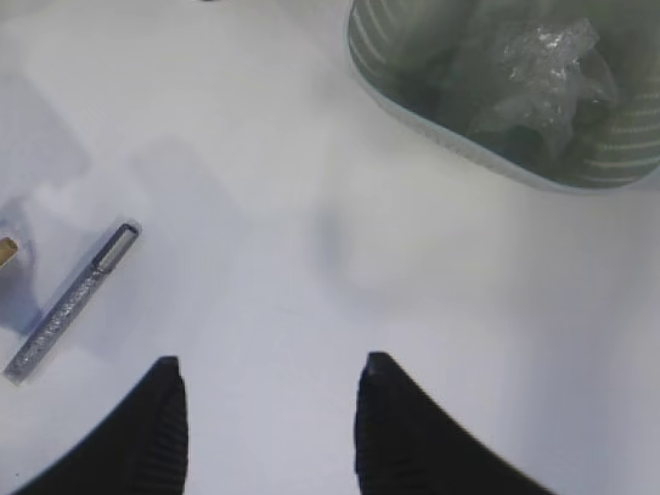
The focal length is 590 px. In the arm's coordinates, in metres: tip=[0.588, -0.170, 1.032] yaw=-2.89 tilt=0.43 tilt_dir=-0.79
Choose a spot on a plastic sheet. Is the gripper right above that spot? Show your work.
Plastic sheet: at (546, 56)
Going straight down, the gripper lands at: (350, 266)
Error right in the image: about 0.097 m
Error up in the image: about 0.108 m
Image right, in the arm's axes = (cos(yaw), sin(yaw)) = (cos(-2.89), sin(-2.89)) = (-0.969, -0.249)
Image up, in the arm's axes = (-sin(yaw), cos(yaw)) = (0.249, -0.969)
Move = error right * image right + error up * image up = 0.097 * (-0.969, -0.249) + 0.108 * (0.249, -0.969) = (-0.067, -0.129) m
Target = tip + move = (0.588, -0.170) + (-0.067, -0.129) = (0.521, -0.299) m
Distance to move = sqrt((-0.067)^2 + (-0.129)^2) = 0.145 m
Lined up (within 0.02 m)? 0.145 >= 0.02, so no
